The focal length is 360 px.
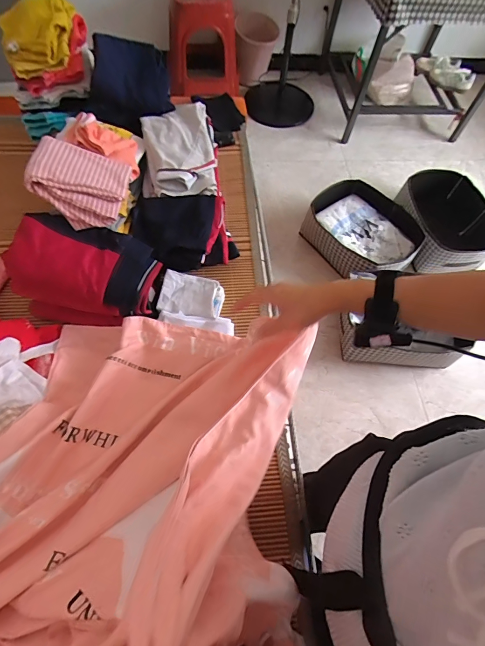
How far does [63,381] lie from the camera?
778mm

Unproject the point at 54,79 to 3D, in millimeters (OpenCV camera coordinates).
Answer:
(-498, -646, 962)

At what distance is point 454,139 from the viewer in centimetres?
191.0

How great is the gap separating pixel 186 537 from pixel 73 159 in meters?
0.804

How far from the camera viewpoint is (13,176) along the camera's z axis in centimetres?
107.2

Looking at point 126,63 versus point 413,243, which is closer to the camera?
point 126,63

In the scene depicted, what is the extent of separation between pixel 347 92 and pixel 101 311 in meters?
2.448

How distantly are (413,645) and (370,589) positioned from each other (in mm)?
66

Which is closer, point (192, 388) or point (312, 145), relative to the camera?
point (192, 388)

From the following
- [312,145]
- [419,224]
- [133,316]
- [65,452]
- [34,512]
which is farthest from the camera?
[312,145]

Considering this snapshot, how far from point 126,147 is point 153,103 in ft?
0.681

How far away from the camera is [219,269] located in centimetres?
92.7

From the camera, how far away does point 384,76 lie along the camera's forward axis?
212.5cm

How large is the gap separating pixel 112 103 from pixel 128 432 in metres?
0.904

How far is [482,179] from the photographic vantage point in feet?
6.049

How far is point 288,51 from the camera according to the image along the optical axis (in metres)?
2.357

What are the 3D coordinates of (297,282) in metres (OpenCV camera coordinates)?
(0.249, -0.185, 1.650)

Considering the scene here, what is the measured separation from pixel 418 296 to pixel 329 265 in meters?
1.260

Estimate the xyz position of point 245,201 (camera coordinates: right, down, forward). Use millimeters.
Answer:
(9, -370, 1103)

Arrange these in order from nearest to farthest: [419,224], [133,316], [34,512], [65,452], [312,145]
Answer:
[34,512] < [65,452] < [133,316] < [419,224] < [312,145]

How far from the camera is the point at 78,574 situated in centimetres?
57.5

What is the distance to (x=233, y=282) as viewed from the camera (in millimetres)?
942

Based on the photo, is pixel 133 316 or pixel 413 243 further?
pixel 413 243
